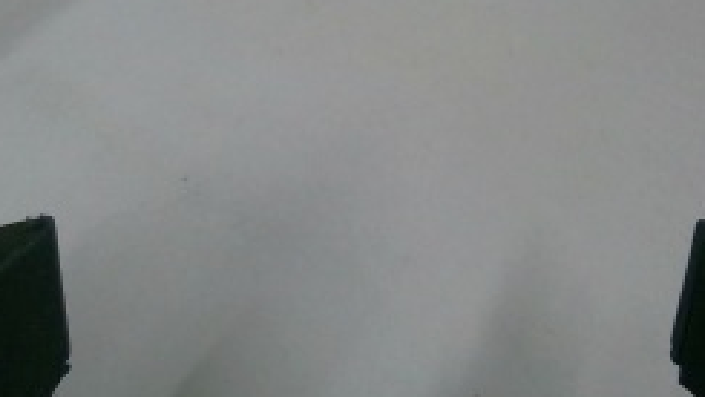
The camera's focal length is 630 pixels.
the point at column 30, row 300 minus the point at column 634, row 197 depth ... -9.1 cm.
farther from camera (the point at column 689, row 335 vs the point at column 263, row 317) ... The point at column 263, row 317.
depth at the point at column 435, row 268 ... 14.5 cm.
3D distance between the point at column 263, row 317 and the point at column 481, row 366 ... 4.7 cm.
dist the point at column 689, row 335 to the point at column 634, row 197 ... 8.5 cm.
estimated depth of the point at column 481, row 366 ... 13.3 cm.
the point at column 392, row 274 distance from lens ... 14.2 cm.
